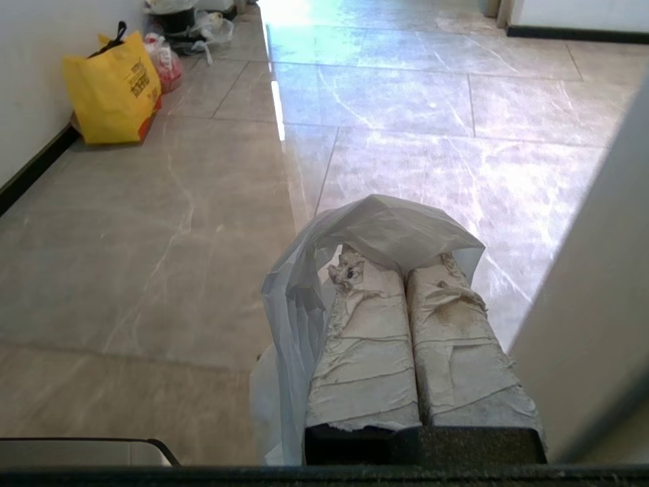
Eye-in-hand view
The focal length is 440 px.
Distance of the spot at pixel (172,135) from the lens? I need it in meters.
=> 1.4
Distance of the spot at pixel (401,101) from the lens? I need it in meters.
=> 1.5
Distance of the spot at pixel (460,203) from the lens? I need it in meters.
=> 1.1
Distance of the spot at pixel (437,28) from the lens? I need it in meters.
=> 1.9
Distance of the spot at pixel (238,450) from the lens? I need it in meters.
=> 0.7
